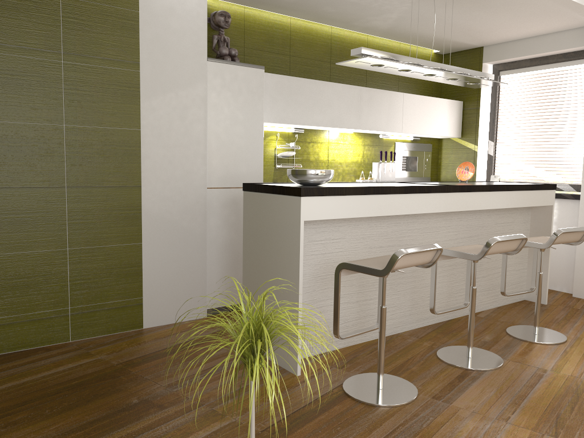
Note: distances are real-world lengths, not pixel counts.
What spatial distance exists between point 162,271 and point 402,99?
10.5ft

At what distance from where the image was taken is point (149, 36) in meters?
3.66

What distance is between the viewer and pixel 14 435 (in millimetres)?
2330

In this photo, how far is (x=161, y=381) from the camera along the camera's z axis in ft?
9.63

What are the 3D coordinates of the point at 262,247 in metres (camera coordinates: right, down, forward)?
(-0.19, 0.18, 3.29)

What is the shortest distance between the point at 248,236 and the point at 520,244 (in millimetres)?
1771

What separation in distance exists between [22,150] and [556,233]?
3616 mm

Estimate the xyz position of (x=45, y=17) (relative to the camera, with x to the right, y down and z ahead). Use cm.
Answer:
(-158, -130, 326)

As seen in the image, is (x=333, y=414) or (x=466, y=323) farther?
(x=466, y=323)

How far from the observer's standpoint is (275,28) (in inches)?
190

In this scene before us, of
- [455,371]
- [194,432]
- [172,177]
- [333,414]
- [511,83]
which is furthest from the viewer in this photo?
[511,83]

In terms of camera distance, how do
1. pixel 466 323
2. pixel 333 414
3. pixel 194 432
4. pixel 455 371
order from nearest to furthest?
pixel 194 432, pixel 333 414, pixel 455 371, pixel 466 323

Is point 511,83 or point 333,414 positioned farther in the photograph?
point 511,83

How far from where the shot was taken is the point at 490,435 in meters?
2.41

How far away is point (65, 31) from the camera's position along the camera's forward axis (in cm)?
333

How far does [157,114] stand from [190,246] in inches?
41.3

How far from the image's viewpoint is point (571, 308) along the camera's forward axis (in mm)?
4634

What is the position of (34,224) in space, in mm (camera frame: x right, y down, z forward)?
(-1699, 40, 3336)

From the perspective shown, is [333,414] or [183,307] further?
[183,307]

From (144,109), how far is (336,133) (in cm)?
232

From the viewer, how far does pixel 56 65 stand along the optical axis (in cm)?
332

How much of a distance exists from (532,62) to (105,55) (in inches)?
177

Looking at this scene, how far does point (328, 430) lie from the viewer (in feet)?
7.94
